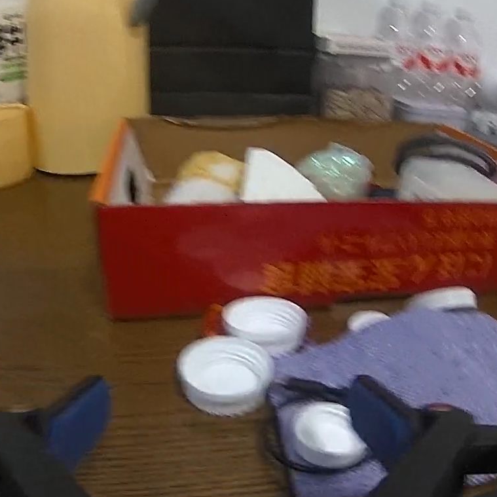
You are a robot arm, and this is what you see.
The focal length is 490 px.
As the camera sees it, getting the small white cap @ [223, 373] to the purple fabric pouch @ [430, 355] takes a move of 0.098 metres right, 0.005 metres up and 0.001 metres forward.
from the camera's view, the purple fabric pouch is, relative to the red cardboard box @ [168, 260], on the right.
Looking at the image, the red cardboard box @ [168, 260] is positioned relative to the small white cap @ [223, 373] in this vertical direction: up.
